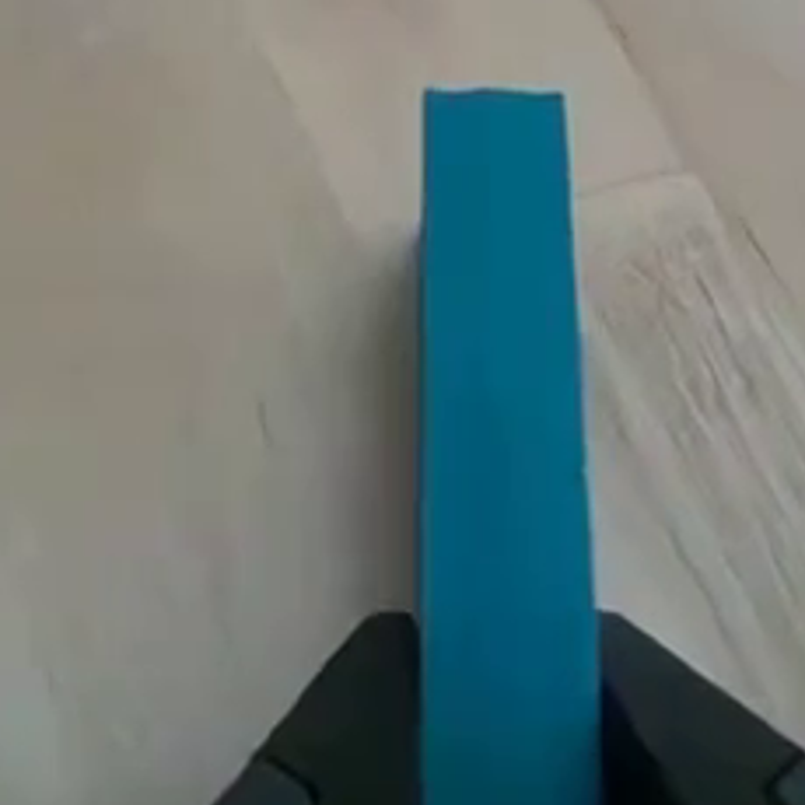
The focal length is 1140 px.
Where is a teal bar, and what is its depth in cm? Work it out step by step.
Position in the image: (505, 568)
Opposite edges: (421, 481), (582, 481)
Span in the image = 582 - 421 = 161 px
Physical span ≈ 1.4 cm
Depth = focal length * physical span / span in the image = 1140 * 1.4 / 161 = 9.9 cm
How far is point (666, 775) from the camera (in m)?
0.073
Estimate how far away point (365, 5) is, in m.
0.148
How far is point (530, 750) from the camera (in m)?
0.087
